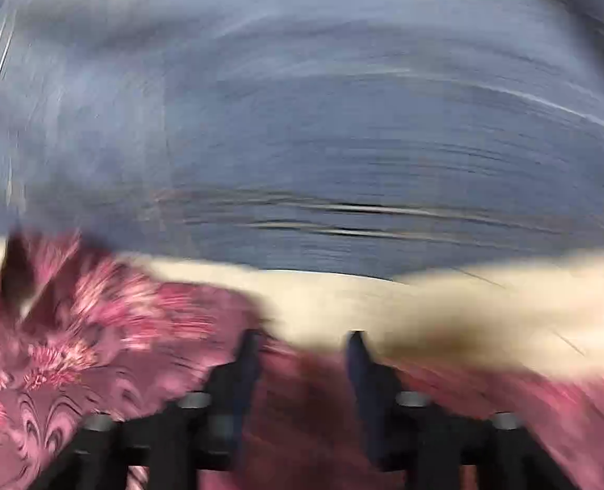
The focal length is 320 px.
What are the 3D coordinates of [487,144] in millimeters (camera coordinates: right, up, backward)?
(86, 47, -126)

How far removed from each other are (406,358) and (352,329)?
0.034 meters

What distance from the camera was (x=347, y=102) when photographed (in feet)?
0.407

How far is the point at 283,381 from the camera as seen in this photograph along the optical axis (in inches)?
5.87

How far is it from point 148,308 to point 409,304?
157 millimetres

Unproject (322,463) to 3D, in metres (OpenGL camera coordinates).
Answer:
(0.010, -0.096, -0.118)

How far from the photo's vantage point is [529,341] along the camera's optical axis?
0.140 meters

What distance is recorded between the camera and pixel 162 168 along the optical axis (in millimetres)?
148

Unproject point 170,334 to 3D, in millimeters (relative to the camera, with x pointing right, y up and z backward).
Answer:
(-77, -52, -172)

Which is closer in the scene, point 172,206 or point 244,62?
point 244,62

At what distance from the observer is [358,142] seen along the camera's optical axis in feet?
0.435

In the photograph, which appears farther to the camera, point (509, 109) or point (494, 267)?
point (494, 267)

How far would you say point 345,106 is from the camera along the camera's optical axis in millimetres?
125

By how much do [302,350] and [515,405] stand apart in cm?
12.0

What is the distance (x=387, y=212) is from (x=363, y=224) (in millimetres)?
13

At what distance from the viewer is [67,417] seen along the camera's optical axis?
0.138 meters

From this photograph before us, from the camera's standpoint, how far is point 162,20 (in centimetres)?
10.8

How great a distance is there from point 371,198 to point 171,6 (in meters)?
0.130

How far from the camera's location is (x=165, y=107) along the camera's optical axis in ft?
0.428

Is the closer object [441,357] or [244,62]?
[244,62]

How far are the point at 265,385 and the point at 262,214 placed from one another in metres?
0.084
